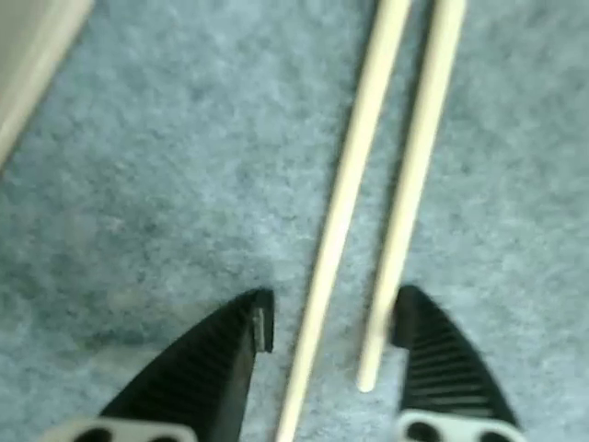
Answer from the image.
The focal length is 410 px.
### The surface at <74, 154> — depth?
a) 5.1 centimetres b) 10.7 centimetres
b

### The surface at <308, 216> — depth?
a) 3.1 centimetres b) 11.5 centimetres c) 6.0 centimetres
b

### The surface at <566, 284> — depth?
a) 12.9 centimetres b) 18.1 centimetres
a

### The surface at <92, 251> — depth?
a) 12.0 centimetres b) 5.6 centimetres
a

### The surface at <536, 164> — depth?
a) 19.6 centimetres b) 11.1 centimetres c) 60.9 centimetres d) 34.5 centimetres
b

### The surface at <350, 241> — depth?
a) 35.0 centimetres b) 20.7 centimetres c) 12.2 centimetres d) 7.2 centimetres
c

